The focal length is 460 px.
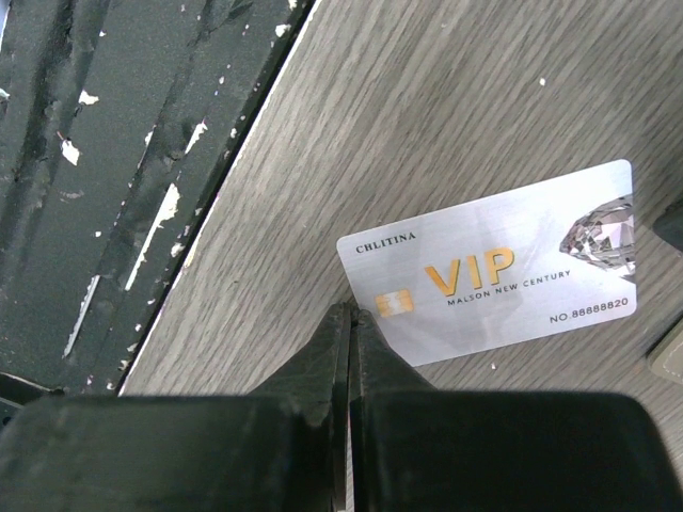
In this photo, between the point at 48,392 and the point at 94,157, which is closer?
the point at 94,157

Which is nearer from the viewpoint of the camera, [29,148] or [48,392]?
[29,148]

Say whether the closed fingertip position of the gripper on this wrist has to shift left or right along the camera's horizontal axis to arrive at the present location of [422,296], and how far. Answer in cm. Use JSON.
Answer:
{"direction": "right", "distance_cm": 2.3}

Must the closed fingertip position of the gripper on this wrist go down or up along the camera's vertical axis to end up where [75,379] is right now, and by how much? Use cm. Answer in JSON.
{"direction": "down", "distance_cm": 2.4}

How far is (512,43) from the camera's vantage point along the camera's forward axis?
11.1 centimetres

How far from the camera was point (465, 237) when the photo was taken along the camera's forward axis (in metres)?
0.14

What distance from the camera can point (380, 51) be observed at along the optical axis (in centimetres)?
11.4

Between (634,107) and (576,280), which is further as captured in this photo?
(576,280)

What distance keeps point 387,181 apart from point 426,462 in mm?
104

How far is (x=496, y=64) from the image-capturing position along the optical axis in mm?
113

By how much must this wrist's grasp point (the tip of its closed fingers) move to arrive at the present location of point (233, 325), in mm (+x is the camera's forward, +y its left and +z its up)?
(5, 39, -3)

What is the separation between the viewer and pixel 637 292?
0.14 metres

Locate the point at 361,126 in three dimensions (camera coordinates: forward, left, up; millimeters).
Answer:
(122, -5, 34)

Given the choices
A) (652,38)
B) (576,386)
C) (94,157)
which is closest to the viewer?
(652,38)

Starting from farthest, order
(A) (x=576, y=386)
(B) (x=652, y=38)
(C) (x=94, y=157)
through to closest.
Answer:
1. (A) (x=576, y=386)
2. (C) (x=94, y=157)
3. (B) (x=652, y=38)

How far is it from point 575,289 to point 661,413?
0.07 m

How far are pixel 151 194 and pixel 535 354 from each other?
0.434 ft

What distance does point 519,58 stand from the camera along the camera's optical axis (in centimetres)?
11.2

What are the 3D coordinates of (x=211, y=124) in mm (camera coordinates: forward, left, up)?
(124, 34, 35)

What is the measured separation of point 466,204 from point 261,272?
2.56 inches

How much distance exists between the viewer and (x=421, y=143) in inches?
4.86

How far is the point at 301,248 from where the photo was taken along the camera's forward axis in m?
0.14

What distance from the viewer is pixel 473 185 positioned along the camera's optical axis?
0.13 metres

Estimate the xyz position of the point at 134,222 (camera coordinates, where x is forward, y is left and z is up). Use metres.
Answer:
(0.138, 0.061, 0.010)

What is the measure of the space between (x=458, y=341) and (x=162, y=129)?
0.363 ft

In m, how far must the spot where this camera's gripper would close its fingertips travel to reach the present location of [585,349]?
0.08

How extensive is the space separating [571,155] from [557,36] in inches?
1.20
